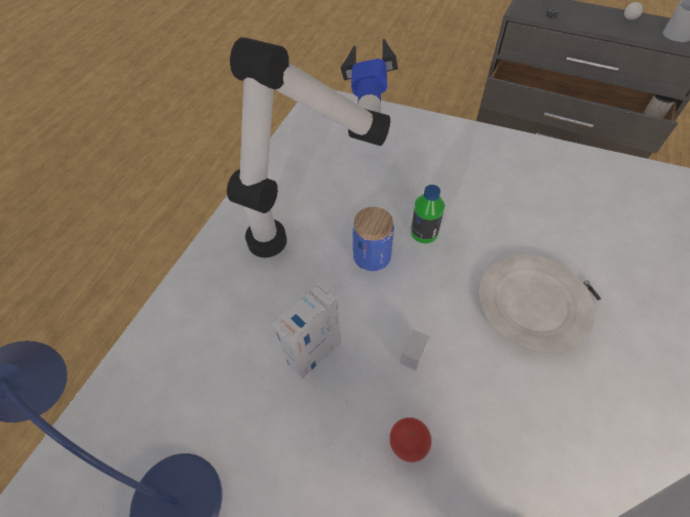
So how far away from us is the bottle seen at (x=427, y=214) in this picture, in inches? It's roughly 33.1 inches from the lens.
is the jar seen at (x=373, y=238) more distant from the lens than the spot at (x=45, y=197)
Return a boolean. false
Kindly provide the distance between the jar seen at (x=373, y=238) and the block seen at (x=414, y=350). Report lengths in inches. I'd say 8.2 inches.
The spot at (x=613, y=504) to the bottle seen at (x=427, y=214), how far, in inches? Estimated: 21.1 inches.
